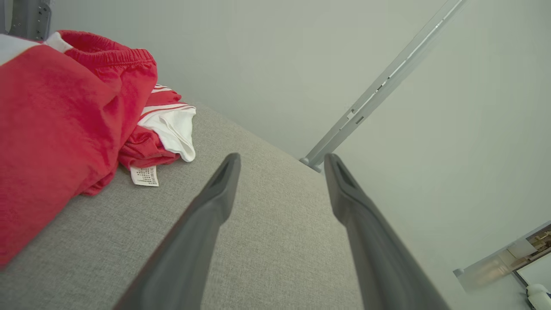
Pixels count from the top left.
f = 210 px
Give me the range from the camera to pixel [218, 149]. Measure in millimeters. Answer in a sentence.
In this image, the depth of pixel [218, 149] is roughly 336 mm.
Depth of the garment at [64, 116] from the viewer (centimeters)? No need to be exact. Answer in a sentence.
In this image, the depth of the garment at [64, 116] is roughly 16 cm.
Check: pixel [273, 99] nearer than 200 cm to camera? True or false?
True
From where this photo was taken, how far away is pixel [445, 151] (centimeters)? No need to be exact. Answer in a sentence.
Pixel [445, 151] lies at roughly 82 cm from the camera.
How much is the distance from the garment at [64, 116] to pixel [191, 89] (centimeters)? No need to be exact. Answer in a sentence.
Between the garment at [64, 116] and pixel [191, 89], the distance is 58 cm.
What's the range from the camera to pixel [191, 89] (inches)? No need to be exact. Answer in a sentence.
Measured from the camera, pixel [191, 89] is 28 in away.
